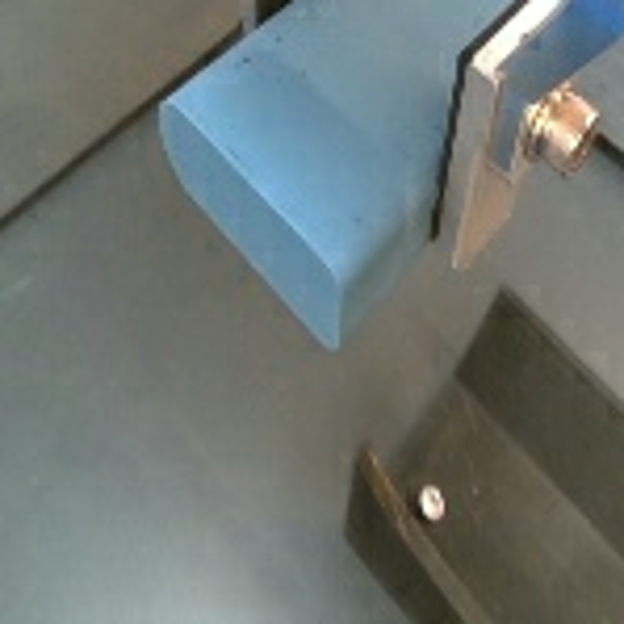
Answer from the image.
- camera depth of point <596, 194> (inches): 14.3
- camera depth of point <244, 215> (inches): 5.3
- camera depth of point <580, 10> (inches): 4.2
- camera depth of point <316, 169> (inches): 5.1
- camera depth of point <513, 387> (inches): 11.7
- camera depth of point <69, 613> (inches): 10.9
